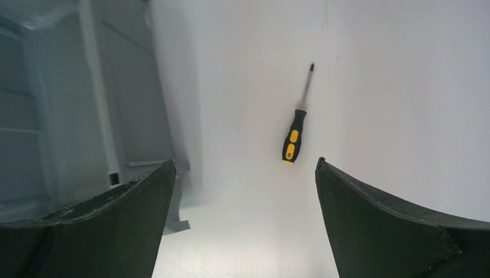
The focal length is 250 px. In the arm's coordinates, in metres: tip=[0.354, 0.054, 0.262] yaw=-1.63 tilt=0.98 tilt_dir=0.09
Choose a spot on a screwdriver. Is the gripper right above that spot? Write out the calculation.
Screwdriver: pixel (291, 147)
Where the gripper would land: (279, 161)
Gap right in the picture ≈ 0.020 m
Gap up in the picture ≈ 0.021 m
Picture right, in the arm's axes = (cos(yaw), sin(yaw)) = (cos(-1.63), sin(-1.63)) = (-0.059, -0.998)
Picture up, in the arm's axes = (-sin(yaw), cos(yaw)) = (0.998, -0.059)
Move = gap right × picture right + gap up × picture up = 0.020 × (-0.059, -0.998) + 0.021 × (0.998, -0.059) = (0.020, -0.021) m
Goal = tip + move = (0.354, 0.054) + (0.020, -0.021) = (0.374, 0.033) m
Distance to move = √(0.020² + (-0.021)²) = 0.029 m
Lined up (within 0.02 m)? 0.029 ≥ 0.02, so no
